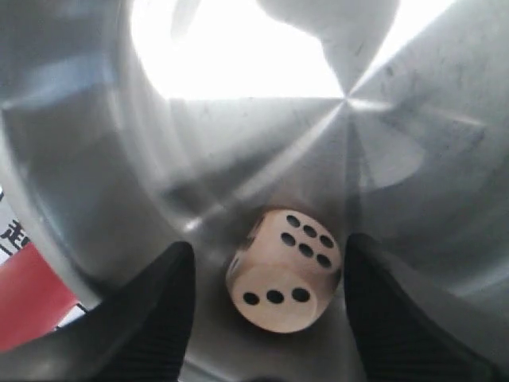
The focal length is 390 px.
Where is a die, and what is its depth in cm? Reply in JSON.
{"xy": [283, 274], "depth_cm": 11.1}
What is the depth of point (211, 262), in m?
0.143
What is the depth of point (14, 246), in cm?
17.8
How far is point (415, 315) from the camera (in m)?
0.072
